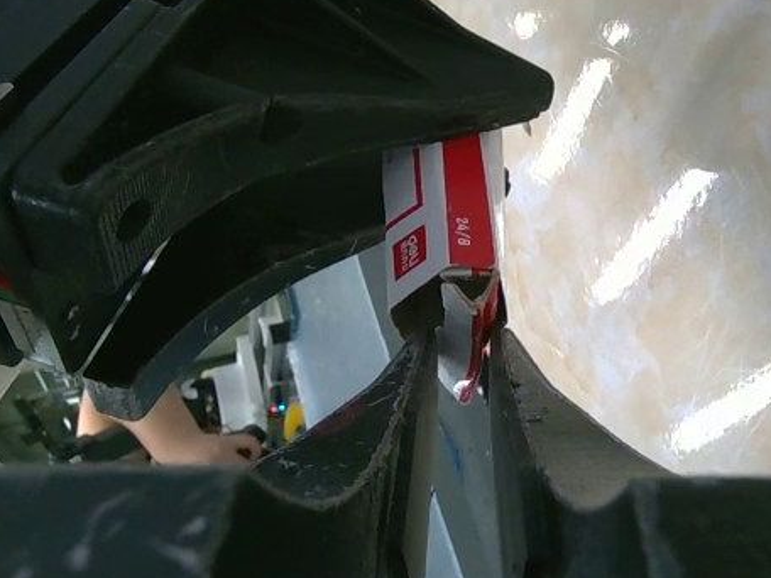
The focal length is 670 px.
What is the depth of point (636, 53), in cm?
19.4
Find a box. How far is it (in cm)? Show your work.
Position in the image: (443, 188)
Edges: (444, 142), (444, 384)
Size in the image = 384 − 142 = 242 px
True size ≈ 5.5 cm
Distance = focal length × true size ÷ size in the image = 670 × 5.5 ÷ 242 = 15.2 cm
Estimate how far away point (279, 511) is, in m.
0.037
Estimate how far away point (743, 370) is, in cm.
17.6
